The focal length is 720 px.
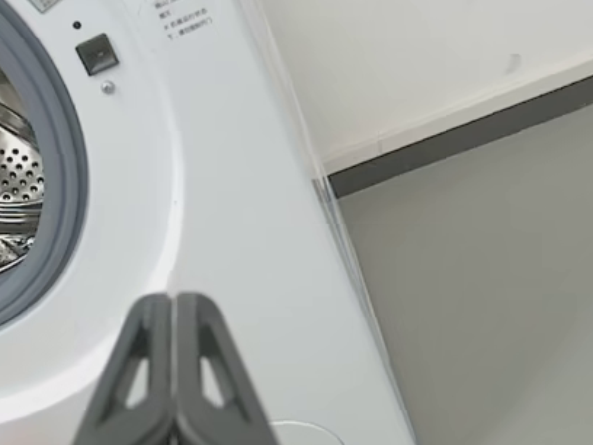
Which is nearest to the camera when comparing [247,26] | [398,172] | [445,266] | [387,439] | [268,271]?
[247,26]

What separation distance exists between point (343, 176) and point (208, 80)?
2.382 feet

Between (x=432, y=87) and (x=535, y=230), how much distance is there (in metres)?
0.28

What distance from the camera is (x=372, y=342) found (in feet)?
1.90

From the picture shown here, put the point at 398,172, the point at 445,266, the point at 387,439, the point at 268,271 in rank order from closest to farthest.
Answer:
the point at 268,271 → the point at 387,439 → the point at 445,266 → the point at 398,172

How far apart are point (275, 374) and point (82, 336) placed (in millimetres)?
162

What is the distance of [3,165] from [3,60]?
45.3 centimetres

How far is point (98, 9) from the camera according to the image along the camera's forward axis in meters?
0.45

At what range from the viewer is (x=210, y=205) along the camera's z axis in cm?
50.2

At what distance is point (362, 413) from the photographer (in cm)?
61.8

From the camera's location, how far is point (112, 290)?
0.55 meters

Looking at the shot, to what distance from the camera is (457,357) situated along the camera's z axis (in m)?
0.82

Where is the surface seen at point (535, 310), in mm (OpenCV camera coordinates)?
(256, 98, 841)

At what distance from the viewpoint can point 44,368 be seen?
0.58 metres

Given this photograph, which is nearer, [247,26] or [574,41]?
[247,26]

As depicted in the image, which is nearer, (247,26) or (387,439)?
(247,26)

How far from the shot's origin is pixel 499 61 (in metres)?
1.11

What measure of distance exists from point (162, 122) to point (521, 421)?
1.511 ft

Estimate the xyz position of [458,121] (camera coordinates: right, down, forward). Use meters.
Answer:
(0.232, -0.148, 1.137)

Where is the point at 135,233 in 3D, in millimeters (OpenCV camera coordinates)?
(-120, 7, 527)

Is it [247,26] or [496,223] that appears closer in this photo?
[247,26]

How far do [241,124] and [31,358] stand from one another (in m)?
0.28

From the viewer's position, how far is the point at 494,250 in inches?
37.30
